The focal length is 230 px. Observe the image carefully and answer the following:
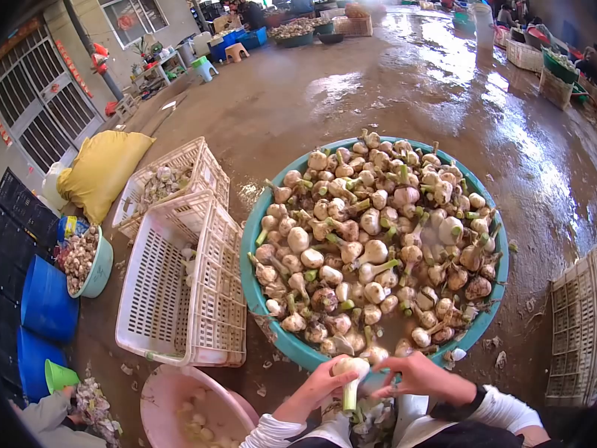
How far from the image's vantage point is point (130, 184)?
102.0cm

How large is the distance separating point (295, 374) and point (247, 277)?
1.142 ft

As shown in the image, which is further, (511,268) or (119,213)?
(119,213)

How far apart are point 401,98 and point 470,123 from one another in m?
0.467

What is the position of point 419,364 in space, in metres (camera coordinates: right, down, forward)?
(0.183, 0.219, 0.267)

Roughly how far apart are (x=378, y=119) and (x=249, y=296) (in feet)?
3.616

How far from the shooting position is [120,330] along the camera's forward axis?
0.533 metres

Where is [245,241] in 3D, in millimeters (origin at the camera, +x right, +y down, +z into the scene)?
(-148, 51, 630)

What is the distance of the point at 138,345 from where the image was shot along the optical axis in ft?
1.846

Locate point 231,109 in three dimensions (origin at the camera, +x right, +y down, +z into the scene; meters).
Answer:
(-0.555, -0.937, 1.659)

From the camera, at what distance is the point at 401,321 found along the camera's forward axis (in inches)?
17.23

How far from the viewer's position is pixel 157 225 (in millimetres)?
801

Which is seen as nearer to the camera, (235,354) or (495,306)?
(495,306)

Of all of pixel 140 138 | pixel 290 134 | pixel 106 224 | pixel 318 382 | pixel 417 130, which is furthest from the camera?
pixel 140 138

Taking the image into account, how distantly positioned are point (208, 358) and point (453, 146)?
129.9 centimetres

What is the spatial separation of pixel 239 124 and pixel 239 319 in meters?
1.300

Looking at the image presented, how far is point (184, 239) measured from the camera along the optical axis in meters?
0.895

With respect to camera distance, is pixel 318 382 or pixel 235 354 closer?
pixel 318 382

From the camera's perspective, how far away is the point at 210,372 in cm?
63.7

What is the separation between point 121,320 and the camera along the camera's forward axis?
0.549 m

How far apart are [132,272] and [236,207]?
1.826 ft

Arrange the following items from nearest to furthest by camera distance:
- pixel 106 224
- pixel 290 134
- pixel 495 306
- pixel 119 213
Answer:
pixel 495 306 → pixel 119 213 → pixel 290 134 → pixel 106 224

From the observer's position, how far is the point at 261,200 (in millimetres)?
693
